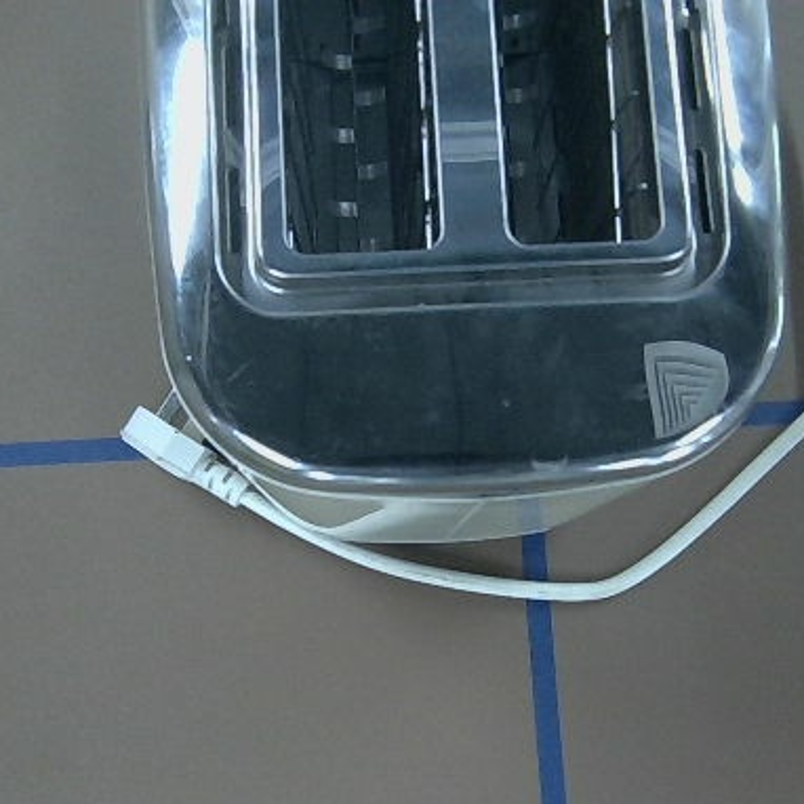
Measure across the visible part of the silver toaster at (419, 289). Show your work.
Real size ≈ 15.0 cm
Edges: (156, 289), (784, 289)
Apparent size = 784 − 156 = 628 px
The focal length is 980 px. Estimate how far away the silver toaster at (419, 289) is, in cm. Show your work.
Depth = focal length × real size ÷ apparent size = 980 × 15.0 ÷ 628 = 23.4 cm
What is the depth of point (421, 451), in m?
0.229
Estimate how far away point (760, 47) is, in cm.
24.1
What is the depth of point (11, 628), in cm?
40.5
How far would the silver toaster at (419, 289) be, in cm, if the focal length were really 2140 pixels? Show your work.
Depth = focal length × real size ÷ apparent size = 2140 × 15.0 ÷ 628 = 51.1 cm
